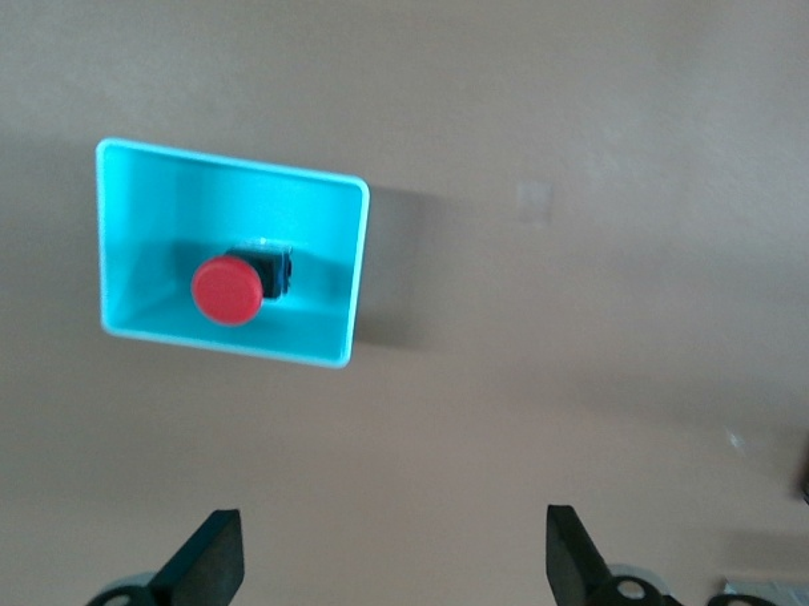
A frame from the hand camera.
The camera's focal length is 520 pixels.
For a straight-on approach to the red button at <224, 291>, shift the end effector 10.3 centimeters to the left and 7.0 centimeters up.
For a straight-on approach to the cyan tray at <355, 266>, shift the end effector 3.1 centimeters to the left and 8.4 centimeters up.
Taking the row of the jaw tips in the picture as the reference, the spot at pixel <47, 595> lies below it.
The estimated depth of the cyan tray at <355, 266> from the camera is 28.6 centimeters.
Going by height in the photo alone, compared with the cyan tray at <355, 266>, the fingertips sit lower.
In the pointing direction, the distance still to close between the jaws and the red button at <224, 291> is 12.4 centimeters.
